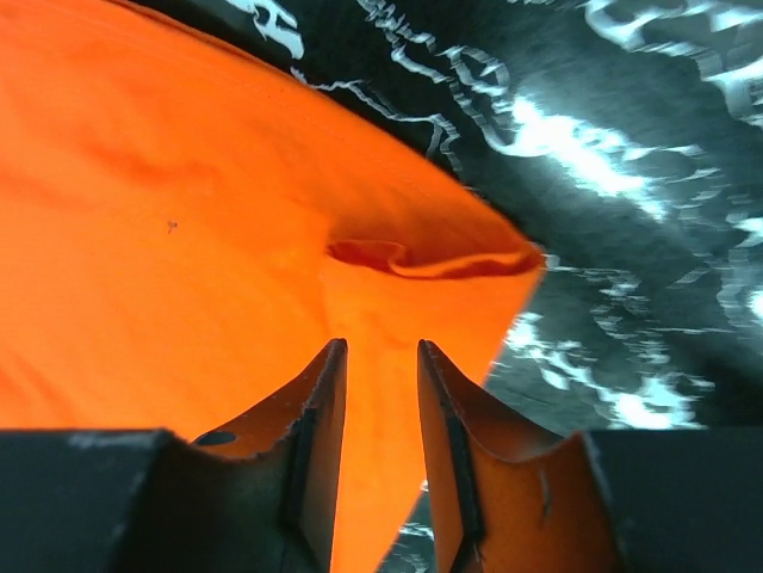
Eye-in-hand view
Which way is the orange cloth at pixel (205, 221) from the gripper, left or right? left
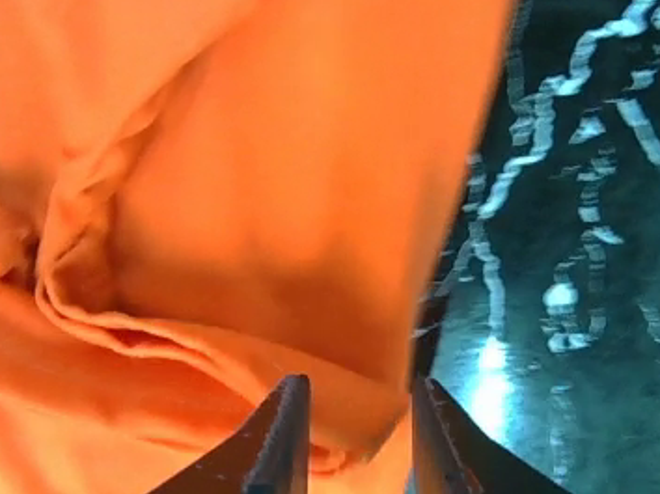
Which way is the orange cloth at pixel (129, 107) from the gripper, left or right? left
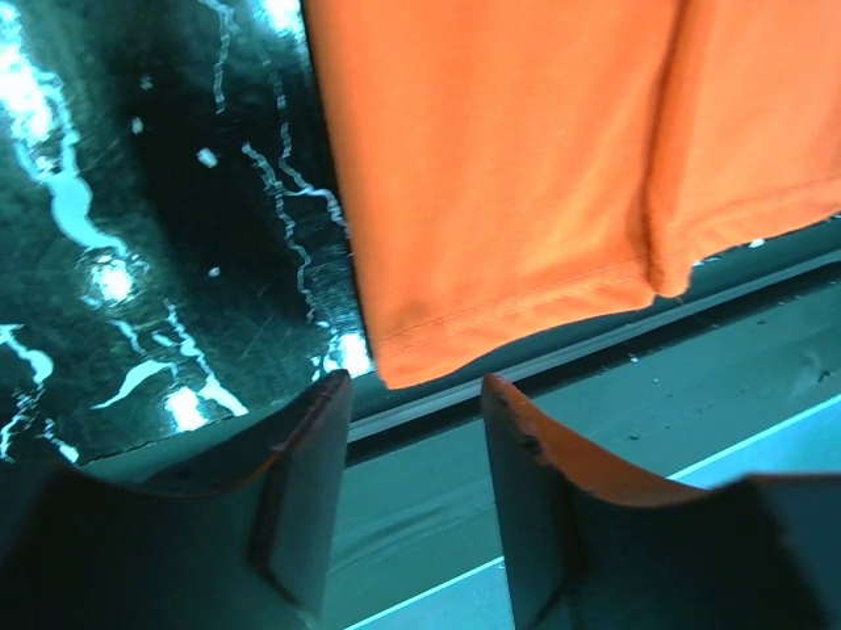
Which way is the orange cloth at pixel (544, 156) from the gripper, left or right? right
